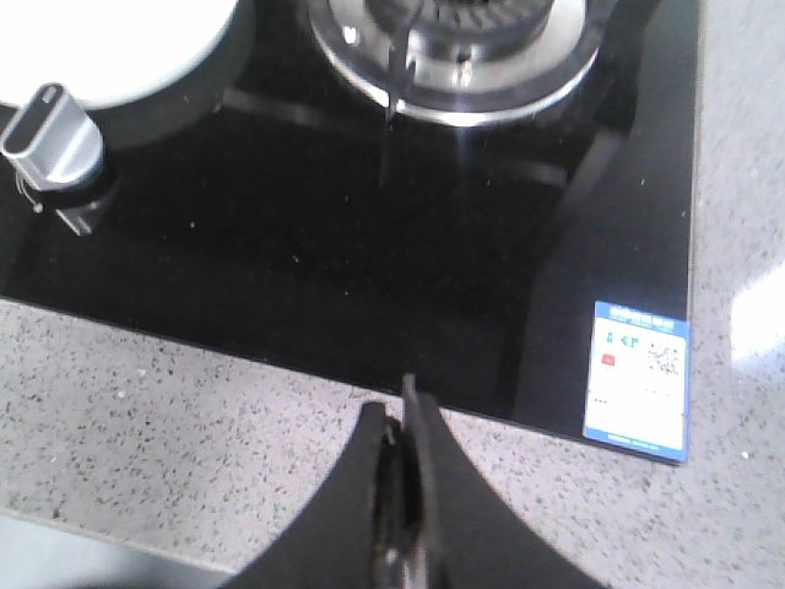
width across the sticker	4.6cm
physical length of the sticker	6.7cm
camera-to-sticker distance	28.3cm
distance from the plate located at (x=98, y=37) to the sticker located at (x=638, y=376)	33.3cm
